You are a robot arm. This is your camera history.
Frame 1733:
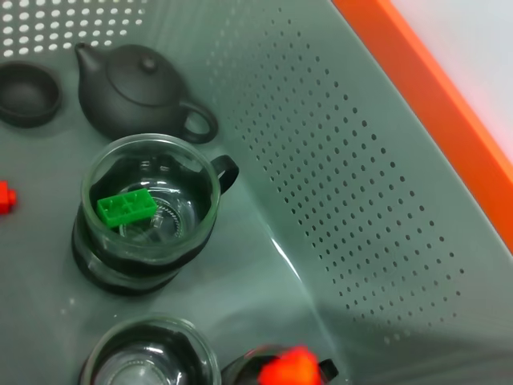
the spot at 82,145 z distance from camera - 36.2 centimeters
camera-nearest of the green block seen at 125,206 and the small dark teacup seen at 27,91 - The green block
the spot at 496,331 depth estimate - 27.5 centimeters
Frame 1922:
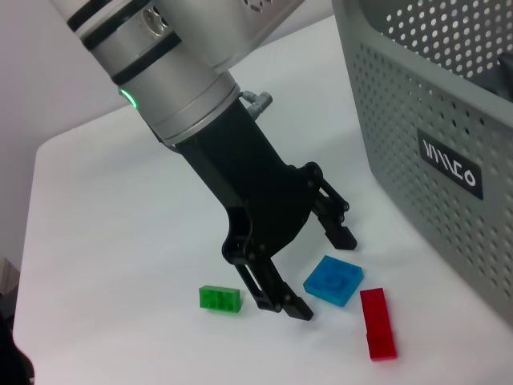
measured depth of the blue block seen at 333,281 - 35.1 centimeters
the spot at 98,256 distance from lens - 47.5 centimeters
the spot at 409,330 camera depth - 31.4 centimeters
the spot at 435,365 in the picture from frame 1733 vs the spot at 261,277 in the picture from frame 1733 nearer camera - The spot at 435,365 in the picture from frame 1733
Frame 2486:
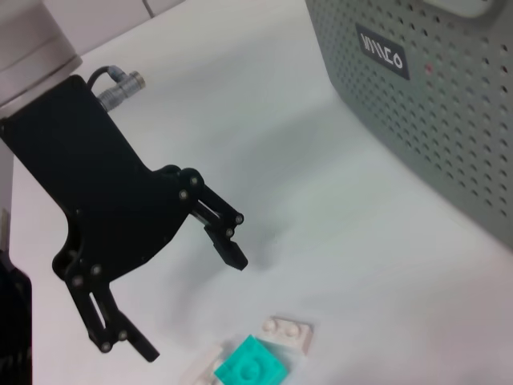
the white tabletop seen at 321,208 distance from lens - 36.8 centimeters
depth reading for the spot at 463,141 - 26.0 centimeters
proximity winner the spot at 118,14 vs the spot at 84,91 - The spot at 84,91
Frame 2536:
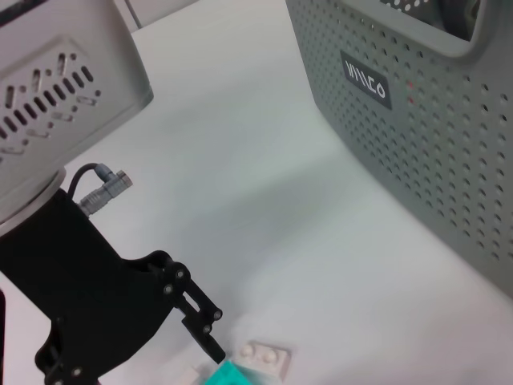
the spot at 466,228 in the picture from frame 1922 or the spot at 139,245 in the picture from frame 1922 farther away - The spot at 139,245 in the picture from frame 1922
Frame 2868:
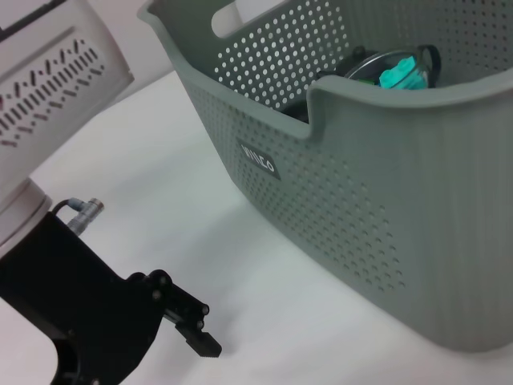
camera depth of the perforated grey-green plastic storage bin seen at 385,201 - 23.8 centimeters
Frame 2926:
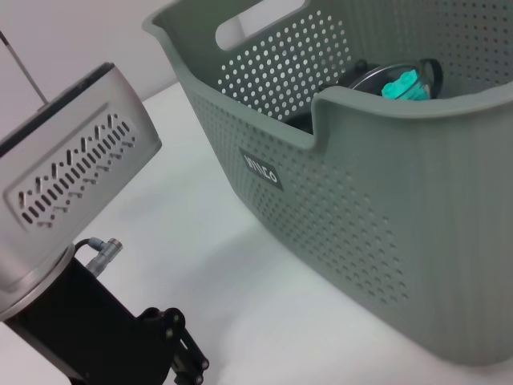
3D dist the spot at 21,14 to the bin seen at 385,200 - 65.0 centimeters
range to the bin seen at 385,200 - 23.4 centimeters
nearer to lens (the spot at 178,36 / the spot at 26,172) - The spot at 26,172
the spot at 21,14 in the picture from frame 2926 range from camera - 68.4 centimeters
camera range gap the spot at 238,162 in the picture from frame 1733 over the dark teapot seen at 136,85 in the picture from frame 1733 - 5.4 centimeters
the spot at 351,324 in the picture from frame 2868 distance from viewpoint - 34.3 centimeters
